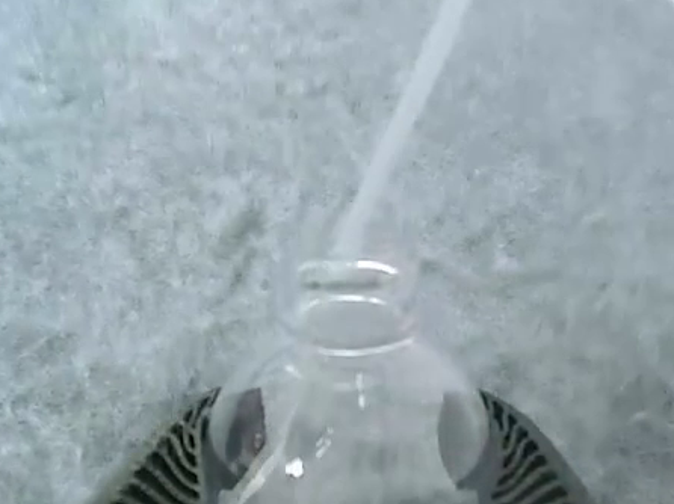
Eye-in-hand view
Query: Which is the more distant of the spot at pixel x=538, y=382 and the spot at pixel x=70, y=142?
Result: The spot at pixel x=70, y=142
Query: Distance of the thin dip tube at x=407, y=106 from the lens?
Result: About 312 mm
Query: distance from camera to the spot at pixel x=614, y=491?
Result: About 218 mm
